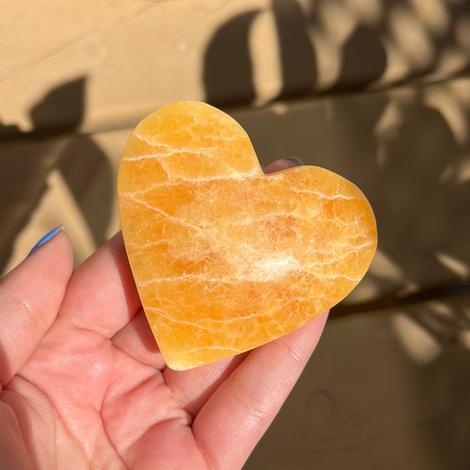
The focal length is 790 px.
How far away from the viewer does the orange calcite heart sit? Use cm.
20.9

What distance is there between the orange calcite heart at pixel 232,237 and the spot at 170,115? Use cm.
3.7

What distance separates the spot at 170,115 from the camera? Use cm.
21.3

Distance of the spot at 42,128 from the lens? Use cm.
26.2

the depth at the spot at 128,123? Use cm.
26.2

Straight-line distance, the spot at 42,128 to the spot at 128,123? Use cm.
2.8

